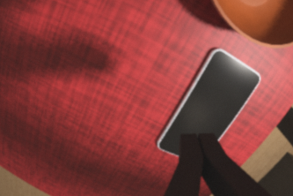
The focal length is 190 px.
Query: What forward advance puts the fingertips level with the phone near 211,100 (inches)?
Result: 4.9 inches
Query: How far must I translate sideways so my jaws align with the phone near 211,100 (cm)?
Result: 4.6 centimeters right
